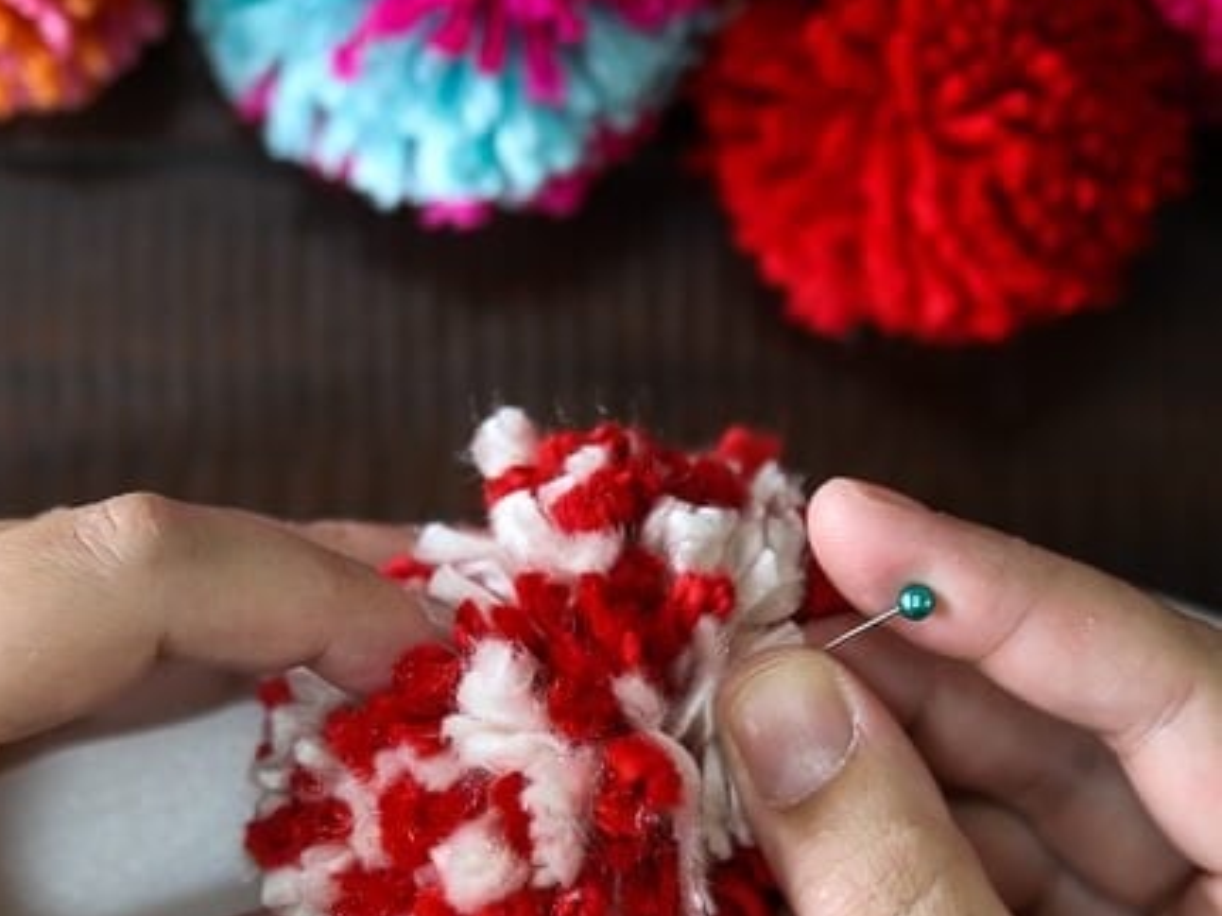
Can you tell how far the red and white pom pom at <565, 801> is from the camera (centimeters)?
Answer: 33.8 centimeters
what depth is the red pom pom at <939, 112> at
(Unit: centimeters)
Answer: 43.9 centimeters
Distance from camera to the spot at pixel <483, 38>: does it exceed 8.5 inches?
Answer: yes
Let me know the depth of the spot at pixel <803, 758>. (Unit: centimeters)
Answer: 34.9 centimeters
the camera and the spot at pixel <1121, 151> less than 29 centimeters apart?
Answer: no
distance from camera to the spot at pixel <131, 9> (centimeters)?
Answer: 45.9 centimeters
